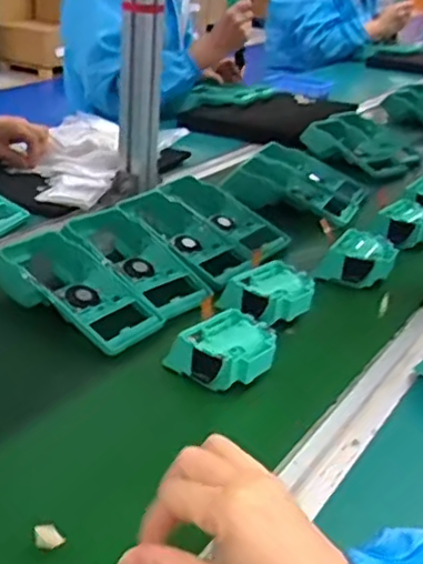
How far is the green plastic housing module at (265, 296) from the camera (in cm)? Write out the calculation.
Edges: (220, 295), (313, 295)
Real span ≈ 9.4 cm
Span in pixels = 313 - 220 = 93 px
Focal length ≈ 670 px
Distance from the camera = focal length · real span / span in pixels = 670 · 9.4 / 93 = 67.7 cm
